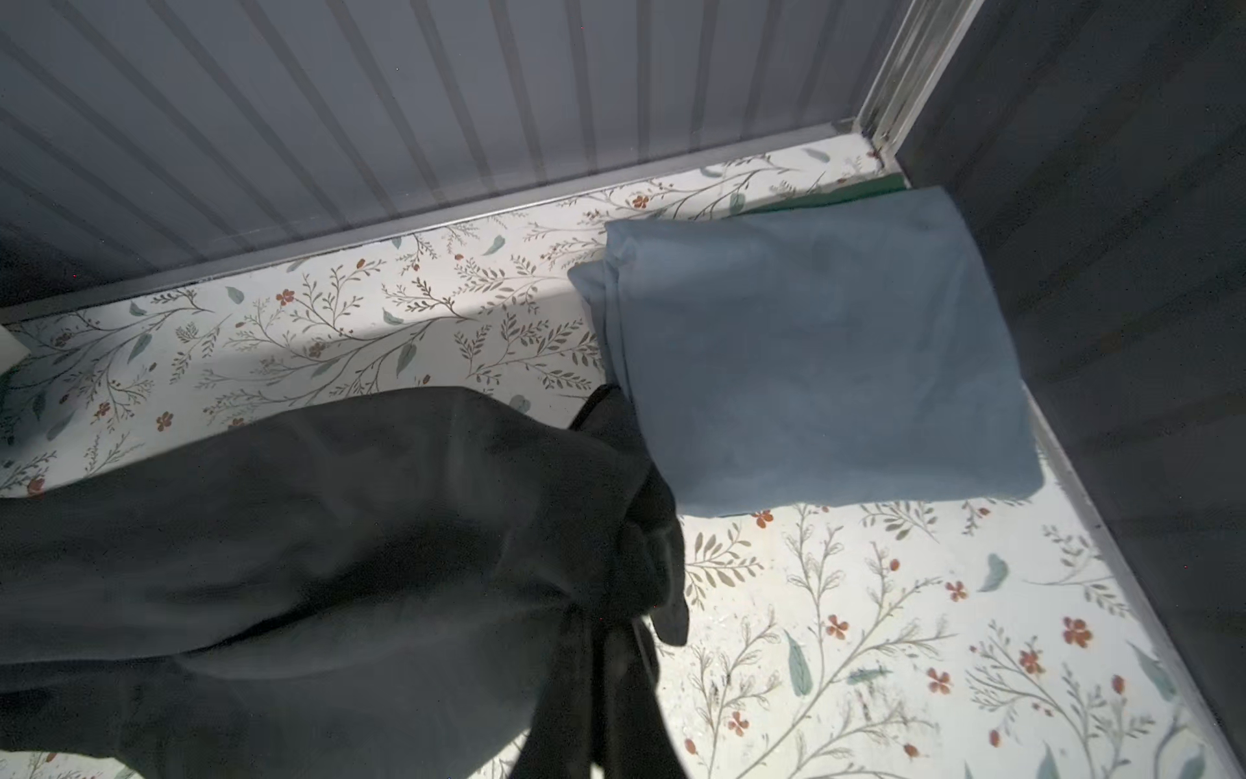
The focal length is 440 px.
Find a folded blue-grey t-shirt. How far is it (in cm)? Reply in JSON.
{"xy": [808, 351], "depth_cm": 29.9}
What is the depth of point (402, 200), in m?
0.474
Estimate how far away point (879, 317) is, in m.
0.304
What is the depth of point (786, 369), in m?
0.296
